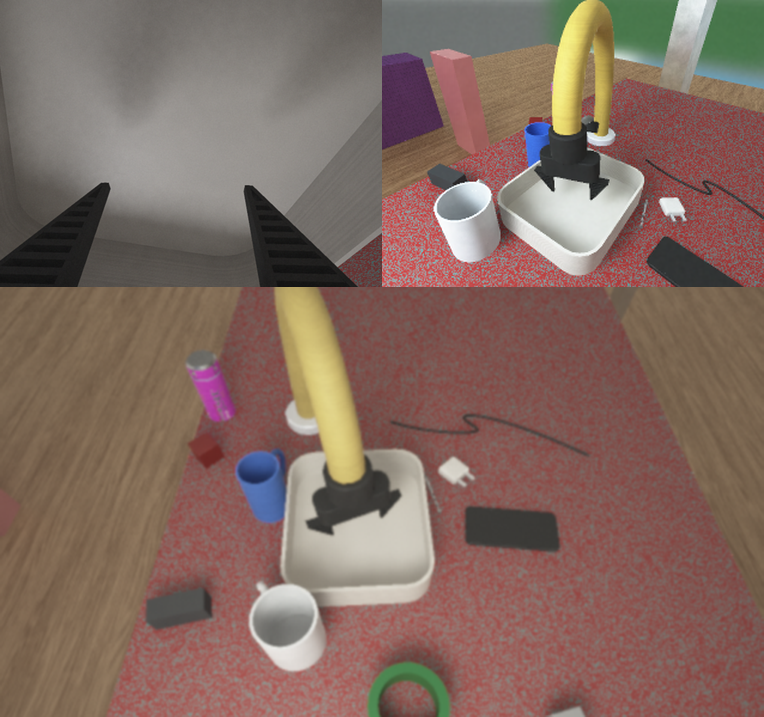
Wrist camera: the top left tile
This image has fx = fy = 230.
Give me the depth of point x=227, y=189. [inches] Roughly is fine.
The depth is 7 in.
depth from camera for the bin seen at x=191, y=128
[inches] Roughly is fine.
Depth: 6 in.
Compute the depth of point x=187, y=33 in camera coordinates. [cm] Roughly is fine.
Close to 12 cm.
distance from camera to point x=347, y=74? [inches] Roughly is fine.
5 in, roughly.
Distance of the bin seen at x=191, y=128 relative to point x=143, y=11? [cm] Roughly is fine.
About 7 cm.
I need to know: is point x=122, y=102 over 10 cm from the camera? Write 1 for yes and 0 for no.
1
